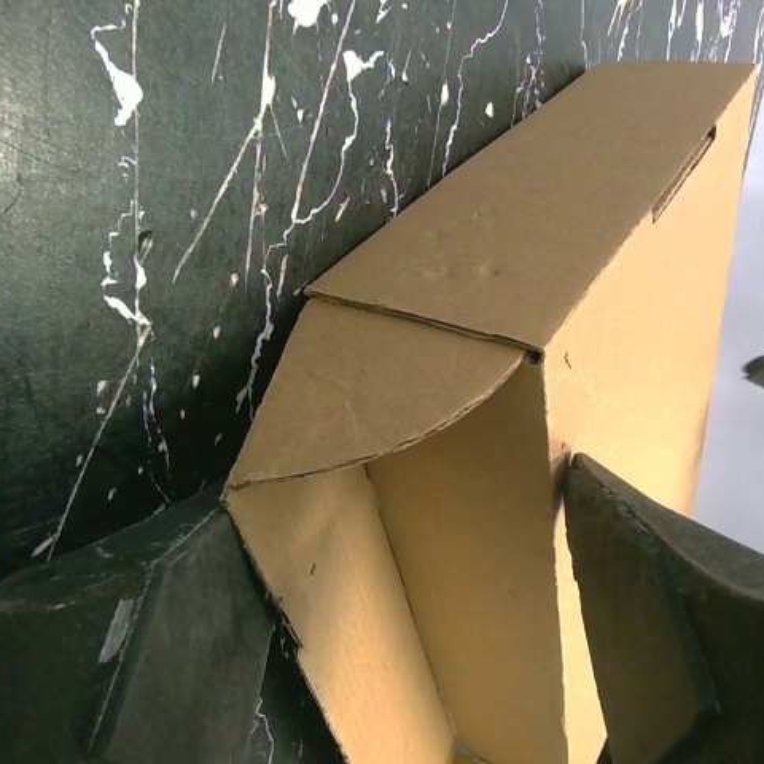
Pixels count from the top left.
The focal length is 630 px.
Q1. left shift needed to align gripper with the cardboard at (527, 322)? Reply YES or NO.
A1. NO

